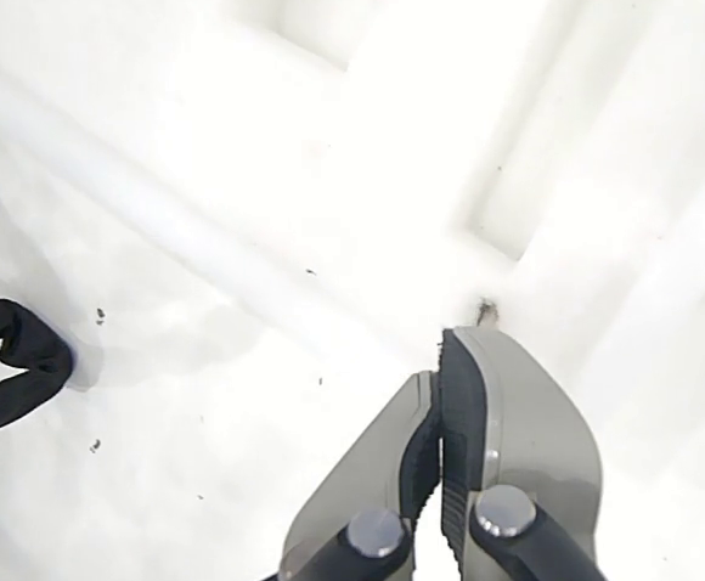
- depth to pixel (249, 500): 29.5 cm
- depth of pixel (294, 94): 20.5 cm
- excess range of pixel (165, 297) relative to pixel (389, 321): 9.8 cm
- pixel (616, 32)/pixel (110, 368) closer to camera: pixel (616, 32)
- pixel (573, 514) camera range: 8.7 cm
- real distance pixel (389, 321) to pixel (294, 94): 8.1 cm
